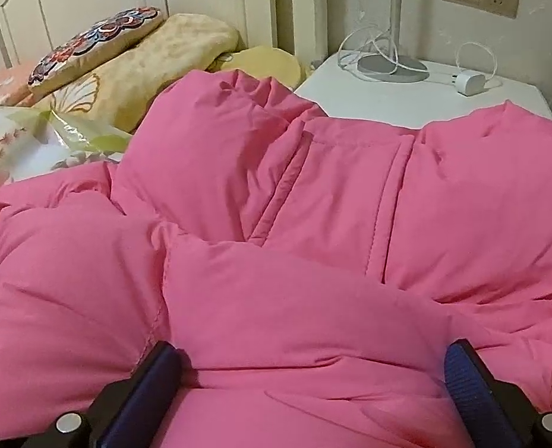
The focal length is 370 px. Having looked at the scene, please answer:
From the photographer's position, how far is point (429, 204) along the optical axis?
5.31 inches

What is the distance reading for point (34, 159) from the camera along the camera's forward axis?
0.968ft

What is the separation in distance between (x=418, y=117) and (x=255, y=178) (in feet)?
1.59

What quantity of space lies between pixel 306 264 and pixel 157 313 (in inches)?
2.12

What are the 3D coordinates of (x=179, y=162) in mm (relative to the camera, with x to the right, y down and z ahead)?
(-46, -30, 170)

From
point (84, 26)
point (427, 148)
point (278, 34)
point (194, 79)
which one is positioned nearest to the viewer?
point (427, 148)

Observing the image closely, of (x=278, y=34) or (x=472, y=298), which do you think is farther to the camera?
(x=278, y=34)

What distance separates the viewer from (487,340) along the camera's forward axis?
105mm

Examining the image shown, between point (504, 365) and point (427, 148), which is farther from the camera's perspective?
point (427, 148)

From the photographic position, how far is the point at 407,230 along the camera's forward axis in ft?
0.43

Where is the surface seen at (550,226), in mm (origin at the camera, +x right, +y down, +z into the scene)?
(107, -1, 116)

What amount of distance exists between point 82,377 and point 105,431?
0.139 ft

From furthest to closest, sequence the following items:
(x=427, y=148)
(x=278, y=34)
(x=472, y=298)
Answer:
(x=278, y=34), (x=427, y=148), (x=472, y=298)

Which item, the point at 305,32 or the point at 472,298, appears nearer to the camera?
the point at 472,298

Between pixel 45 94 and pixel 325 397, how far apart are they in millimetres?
886

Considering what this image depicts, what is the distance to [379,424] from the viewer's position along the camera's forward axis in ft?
0.27

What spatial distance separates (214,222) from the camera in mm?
157

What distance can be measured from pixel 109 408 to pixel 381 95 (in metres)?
0.66

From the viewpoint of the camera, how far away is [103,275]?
121 millimetres

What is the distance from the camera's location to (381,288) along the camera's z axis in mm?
112

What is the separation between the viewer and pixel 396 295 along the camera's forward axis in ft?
0.36

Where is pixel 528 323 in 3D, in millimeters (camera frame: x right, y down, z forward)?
(91, 35, 107)

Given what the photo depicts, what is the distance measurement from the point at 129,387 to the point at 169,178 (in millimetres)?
108
